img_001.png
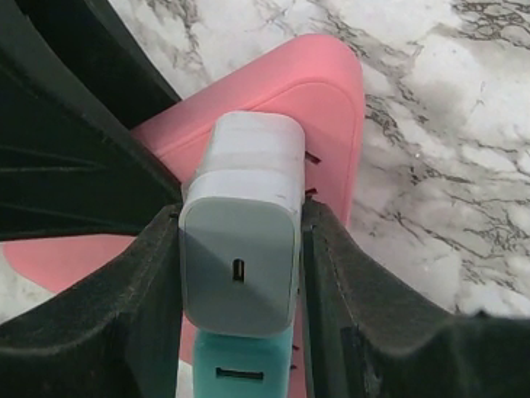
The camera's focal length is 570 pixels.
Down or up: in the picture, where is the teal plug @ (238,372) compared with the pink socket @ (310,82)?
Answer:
Down.
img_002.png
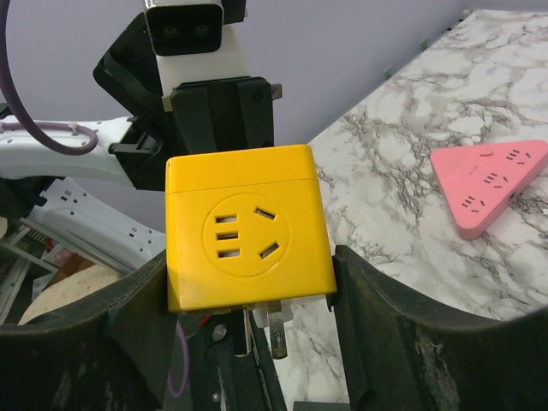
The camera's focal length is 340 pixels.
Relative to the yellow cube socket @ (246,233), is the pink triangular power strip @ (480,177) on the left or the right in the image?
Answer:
Right.
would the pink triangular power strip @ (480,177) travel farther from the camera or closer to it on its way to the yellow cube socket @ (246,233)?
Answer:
Closer.
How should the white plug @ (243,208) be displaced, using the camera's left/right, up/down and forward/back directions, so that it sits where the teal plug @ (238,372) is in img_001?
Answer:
0.3cm left; 4.6cm down; 2.6cm forward.
